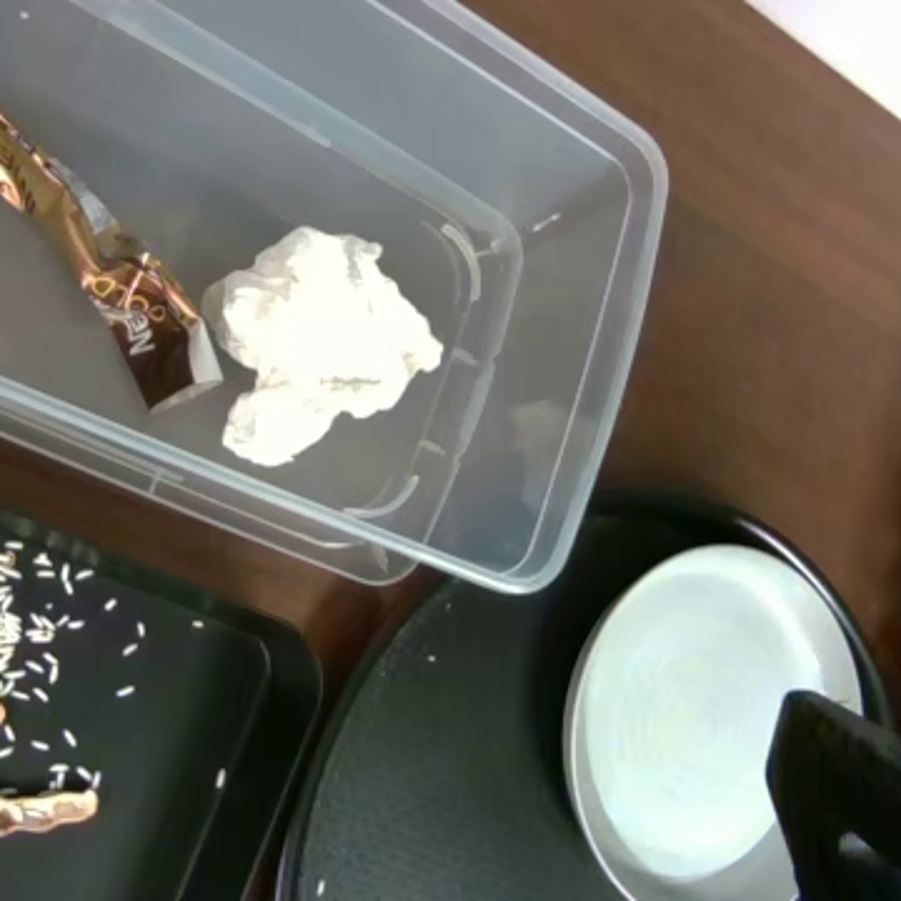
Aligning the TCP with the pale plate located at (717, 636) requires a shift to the right.
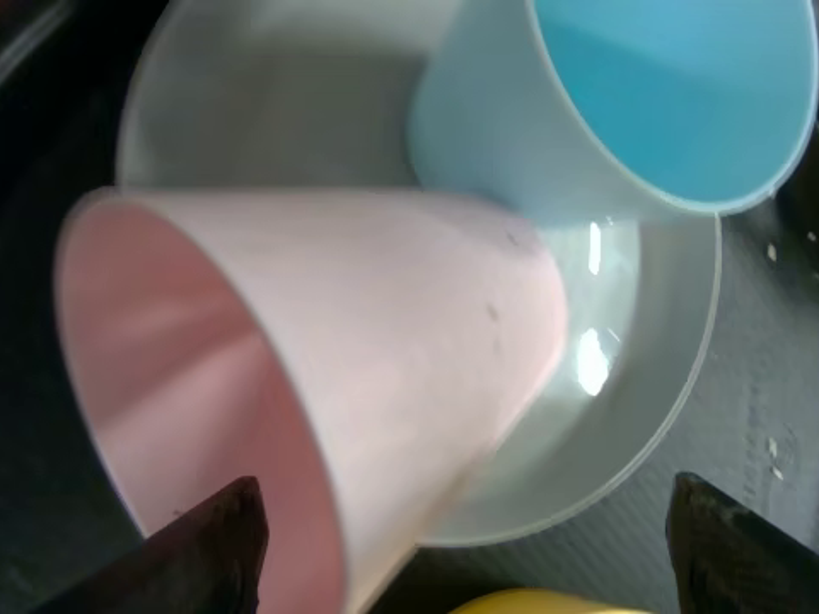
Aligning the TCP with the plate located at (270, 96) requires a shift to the left.
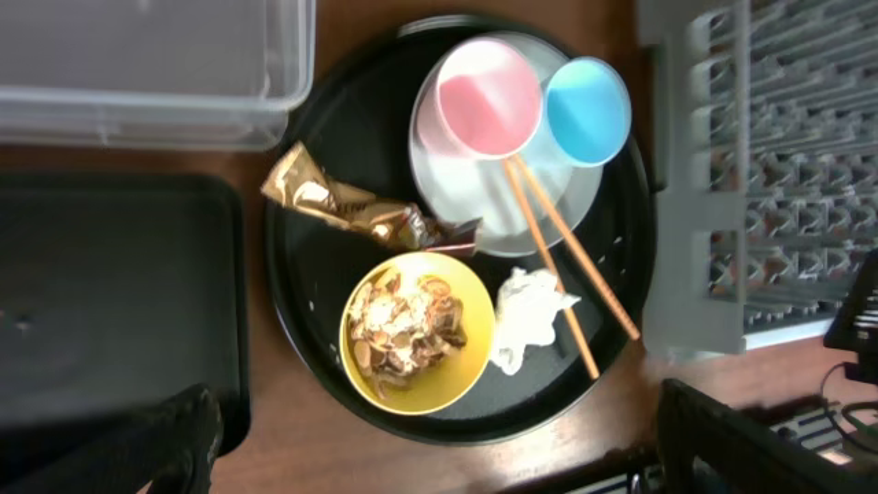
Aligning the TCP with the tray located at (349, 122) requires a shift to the left.
